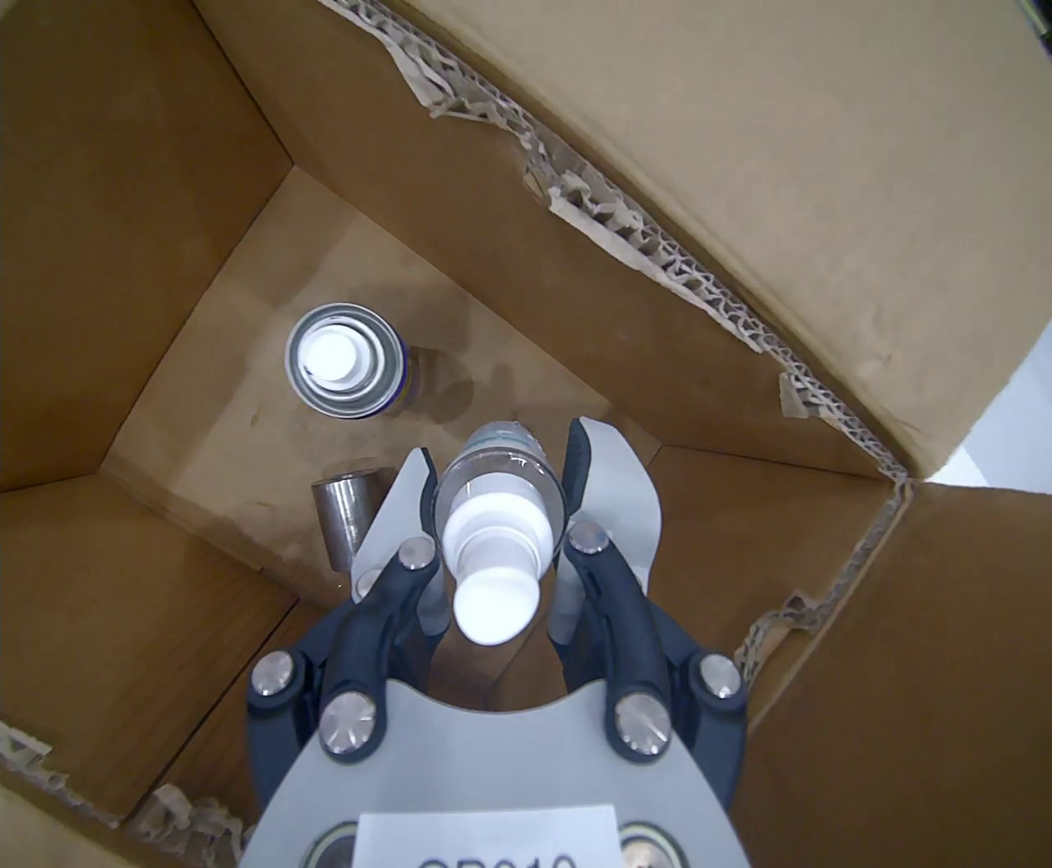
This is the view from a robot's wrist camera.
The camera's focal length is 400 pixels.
If the small metal cylinder at (x=348, y=512) swapped spots with whatever lies at the centre of the frame, would the centre item head right or left?
Left.
Dragging the small metal cylinder at (x=348, y=512) to the left in the image: toward the centre or away from the centre?
Away from the centre.
